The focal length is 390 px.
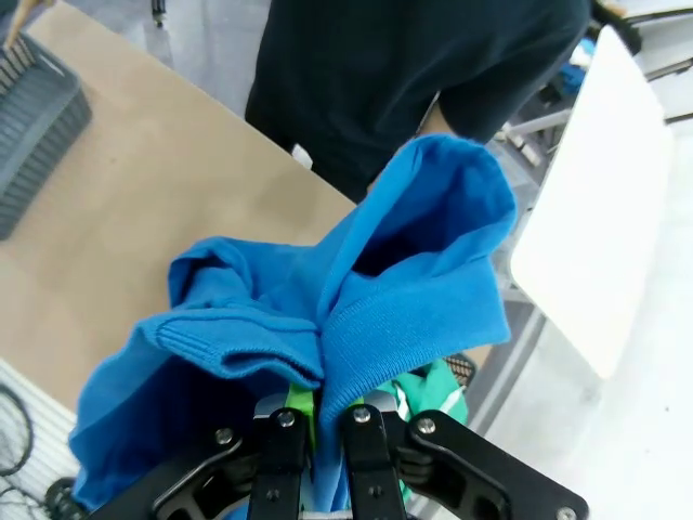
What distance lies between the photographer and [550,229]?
89.2 centimetres

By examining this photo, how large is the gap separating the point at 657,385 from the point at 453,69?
1550 mm

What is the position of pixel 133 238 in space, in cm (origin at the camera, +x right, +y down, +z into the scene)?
(-34.8, -5.3, 58.0)

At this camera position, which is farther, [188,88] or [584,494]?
[584,494]

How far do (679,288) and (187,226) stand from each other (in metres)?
1.924

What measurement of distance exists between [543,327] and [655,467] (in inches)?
41.88

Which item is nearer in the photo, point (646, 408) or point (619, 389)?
point (646, 408)

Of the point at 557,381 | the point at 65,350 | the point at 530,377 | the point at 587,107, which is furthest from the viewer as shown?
the point at 530,377

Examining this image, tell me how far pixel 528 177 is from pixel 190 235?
1819 mm

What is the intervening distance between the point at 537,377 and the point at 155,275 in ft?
6.048

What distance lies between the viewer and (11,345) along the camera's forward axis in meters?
0.497

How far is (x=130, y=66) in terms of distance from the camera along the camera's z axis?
56.4 centimetres

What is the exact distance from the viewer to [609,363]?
1.008 m

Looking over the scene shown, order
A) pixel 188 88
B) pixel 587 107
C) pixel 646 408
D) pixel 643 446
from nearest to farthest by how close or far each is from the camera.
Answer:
pixel 188 88
pixel 587 107
pixel 643 446
pixel 646 408

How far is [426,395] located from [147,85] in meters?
0.681

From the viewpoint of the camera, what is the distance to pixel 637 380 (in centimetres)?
130.3

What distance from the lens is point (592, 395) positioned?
146.2cm

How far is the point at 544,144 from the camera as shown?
6.675 feet

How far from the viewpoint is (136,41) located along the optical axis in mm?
1295

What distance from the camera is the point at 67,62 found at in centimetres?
51.8

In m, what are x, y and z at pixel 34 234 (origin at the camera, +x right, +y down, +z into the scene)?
(-0.528, -0.062, 0.515)

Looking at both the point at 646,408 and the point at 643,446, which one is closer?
the point at 643,446

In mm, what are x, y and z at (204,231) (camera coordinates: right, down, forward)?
(-235, -66, 621)
